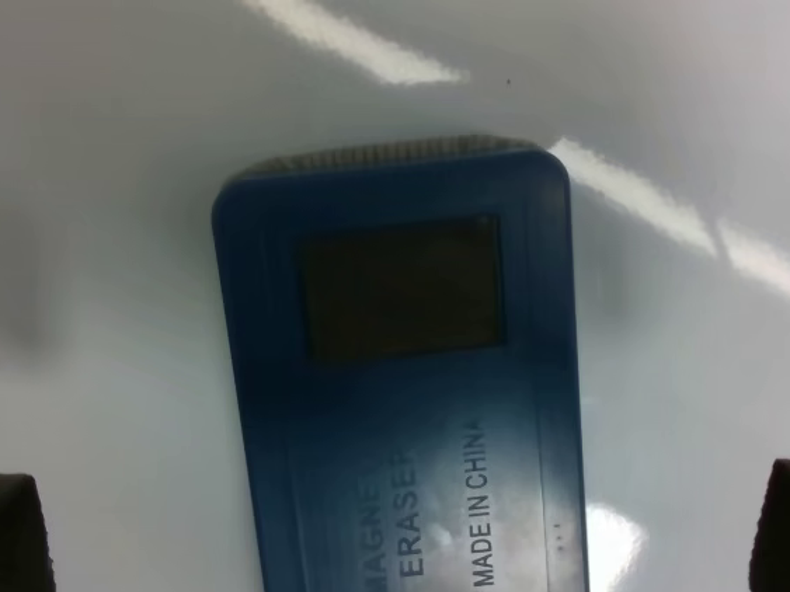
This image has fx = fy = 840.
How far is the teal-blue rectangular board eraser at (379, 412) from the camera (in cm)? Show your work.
Physical span ≈ 5.2 cm
Edges: (240, 419), (579, 402)
Span in the image = √((579 - 240)² + (419 - 402)²) = 339 px
Depth = focal length × physical span / span in the image = 840 × 5.2 / 339 = 12.9 cm
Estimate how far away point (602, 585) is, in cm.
16.4
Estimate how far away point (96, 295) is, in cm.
14.8
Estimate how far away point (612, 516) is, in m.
0.16
